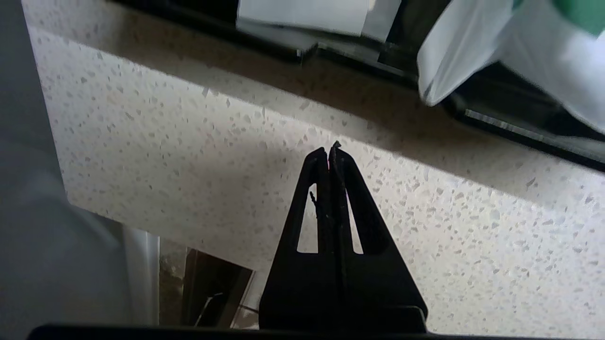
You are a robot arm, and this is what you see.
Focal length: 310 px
**Which would the camera see as farther away: the spot at pixel (237, 248) or the spot at pixel (467, 213)?**
the spot at pixel (237, 248)

**Which would the camera see as farther away: the spot at pixel (239, 129) or the spot at pixel (456, 300)?**
the spot at pixel (456, 300)

**Which would the camera see as farther away: the spot at pixel (263, 259) or the spot at pixel (171, 252)?**
the spot at pixel (171, 252)

**How far off is the spot at pixel (152, 38) from whoever took this picture? In centimeters, please.**
roughly 14.6cm

**Find the real distance, not the image one, between the spot at pixel (152, 38) and the spot at pixel (239, 129). In centimeters, please.**
roughly 5.7cm

**How far off is the spot at pixel (467, 213) from the spot at pixel (263, 259)? In centimeters, please.**
roughly 13.1cm

